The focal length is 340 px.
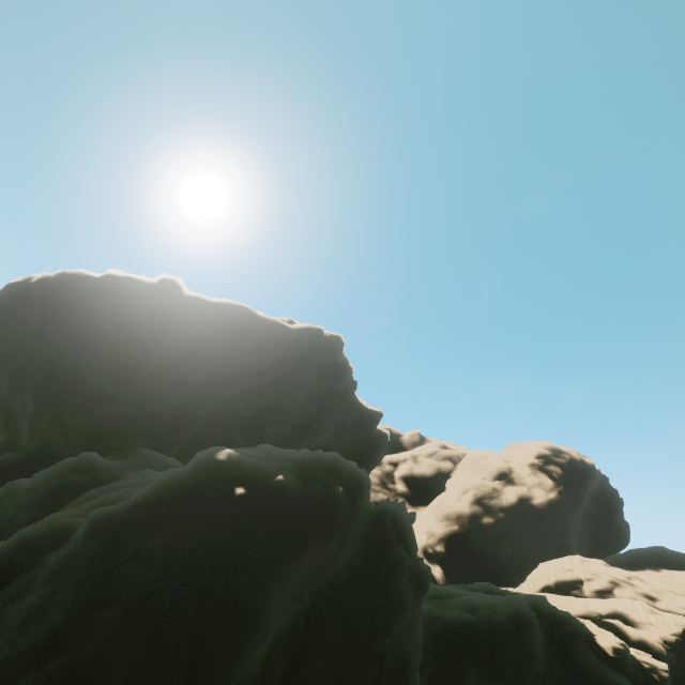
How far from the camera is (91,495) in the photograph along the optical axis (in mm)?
15906

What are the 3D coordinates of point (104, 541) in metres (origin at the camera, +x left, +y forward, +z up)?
(7.21, 10.38, -6.01)

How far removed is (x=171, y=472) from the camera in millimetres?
12852

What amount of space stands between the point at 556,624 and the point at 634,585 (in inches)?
1623

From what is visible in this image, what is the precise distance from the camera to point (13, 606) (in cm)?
929

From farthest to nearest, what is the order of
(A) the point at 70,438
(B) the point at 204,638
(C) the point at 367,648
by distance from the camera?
1. (A) the point at 70,438
2. (C) the point at 367,648
3. (B) the point at 204,638

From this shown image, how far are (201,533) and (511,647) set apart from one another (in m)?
16.2

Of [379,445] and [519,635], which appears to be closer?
[519,635]

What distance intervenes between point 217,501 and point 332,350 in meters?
32.2

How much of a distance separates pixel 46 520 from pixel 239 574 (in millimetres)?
7934

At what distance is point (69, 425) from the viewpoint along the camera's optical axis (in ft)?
83.2

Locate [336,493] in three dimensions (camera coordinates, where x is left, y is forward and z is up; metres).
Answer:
(0.24, 13.91, -6.15)

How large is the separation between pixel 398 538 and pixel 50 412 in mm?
26321

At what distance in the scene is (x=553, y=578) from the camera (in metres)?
49.8

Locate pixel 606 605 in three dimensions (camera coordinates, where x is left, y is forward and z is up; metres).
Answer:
(-18.72, 24.30, -18.64)

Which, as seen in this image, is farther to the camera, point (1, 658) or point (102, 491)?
point (102, 491)

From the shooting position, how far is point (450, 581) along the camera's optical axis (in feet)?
208

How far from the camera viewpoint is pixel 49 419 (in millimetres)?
25609

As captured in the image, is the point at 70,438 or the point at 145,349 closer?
the point at 70,438

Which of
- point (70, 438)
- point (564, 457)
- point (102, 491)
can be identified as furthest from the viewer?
point (564, 457)

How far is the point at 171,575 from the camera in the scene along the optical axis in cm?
991

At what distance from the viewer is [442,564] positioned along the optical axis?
65562 millimetres

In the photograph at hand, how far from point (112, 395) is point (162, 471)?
13129 millimetres
